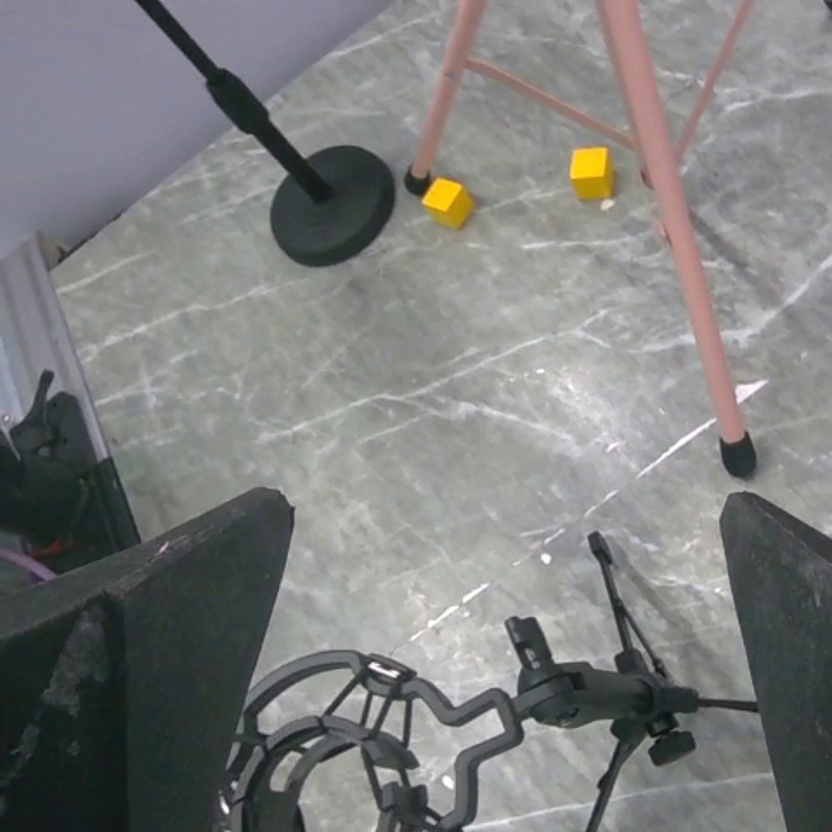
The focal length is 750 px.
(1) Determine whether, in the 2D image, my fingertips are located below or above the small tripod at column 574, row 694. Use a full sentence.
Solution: The fingertips appear above the small tripod at column 574, row 694 in the 2D image.
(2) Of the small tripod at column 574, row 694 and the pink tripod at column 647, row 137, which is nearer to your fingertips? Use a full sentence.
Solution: From the fingertips, the nearer of the small tripod at column 574, row 694 and the pink tripod at column 647, row 137 is the small tripod.
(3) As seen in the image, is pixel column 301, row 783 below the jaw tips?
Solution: Yes.
